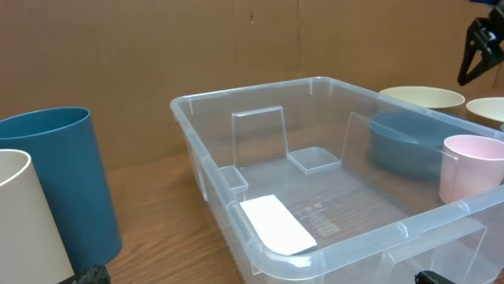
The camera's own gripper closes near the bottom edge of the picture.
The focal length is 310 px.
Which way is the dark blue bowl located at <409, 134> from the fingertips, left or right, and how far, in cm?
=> 18.3 centimeters right or so.
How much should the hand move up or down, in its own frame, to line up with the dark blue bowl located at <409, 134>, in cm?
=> Shift 5.6 centimeters down.
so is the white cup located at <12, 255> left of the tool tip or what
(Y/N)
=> Y.
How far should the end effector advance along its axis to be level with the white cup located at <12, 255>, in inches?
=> Approximately 3.5 inches.
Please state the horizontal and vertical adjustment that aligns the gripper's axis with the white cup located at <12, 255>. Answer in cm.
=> It's 16.8 centimeters left and 6.8 centimeters down in the gripper's frame.
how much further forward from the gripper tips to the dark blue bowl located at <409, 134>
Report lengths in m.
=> About 0.299 meters.
